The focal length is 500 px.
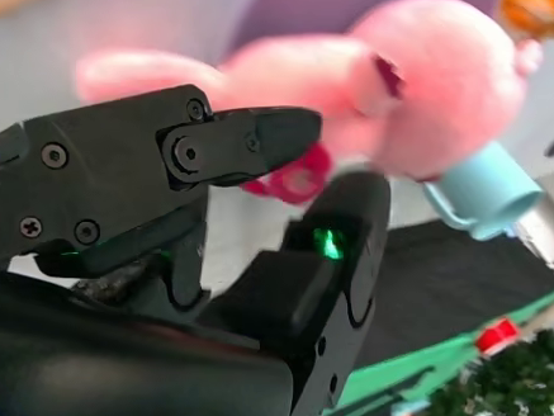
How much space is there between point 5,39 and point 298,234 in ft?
0.608

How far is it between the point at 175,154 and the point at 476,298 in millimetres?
1018

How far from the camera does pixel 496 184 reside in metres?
0.447

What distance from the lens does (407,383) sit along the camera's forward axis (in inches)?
44.48

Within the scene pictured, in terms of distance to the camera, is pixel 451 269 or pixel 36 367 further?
pixel 451 269

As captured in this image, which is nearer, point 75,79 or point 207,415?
point 207,415

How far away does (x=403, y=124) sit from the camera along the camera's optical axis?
0.275m

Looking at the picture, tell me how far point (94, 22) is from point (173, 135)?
0.189 meters

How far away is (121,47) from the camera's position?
0.272m

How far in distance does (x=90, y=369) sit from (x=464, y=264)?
3.520ft

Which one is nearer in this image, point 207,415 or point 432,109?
point 207,415

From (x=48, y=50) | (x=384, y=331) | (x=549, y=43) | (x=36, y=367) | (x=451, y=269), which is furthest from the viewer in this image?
(x=451, y=269)

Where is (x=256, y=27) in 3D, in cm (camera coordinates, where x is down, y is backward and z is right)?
(-10.4, -29.8, -1.1)

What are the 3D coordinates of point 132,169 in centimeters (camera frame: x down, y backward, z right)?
(-0.7, -9.0, -2.5)

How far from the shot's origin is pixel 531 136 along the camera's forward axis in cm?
59.9

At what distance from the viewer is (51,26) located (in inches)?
9.67

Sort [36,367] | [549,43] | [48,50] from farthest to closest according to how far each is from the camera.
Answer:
[549,43] > [48,50] > [36,367]

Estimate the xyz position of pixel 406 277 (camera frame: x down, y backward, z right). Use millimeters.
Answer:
(138, -979, 258)

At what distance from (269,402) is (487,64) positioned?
23.4 cm

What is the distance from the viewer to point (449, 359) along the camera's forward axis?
3.567ft

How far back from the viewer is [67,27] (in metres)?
0.250

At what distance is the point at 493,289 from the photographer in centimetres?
102.3

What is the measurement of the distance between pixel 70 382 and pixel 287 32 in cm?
28.4
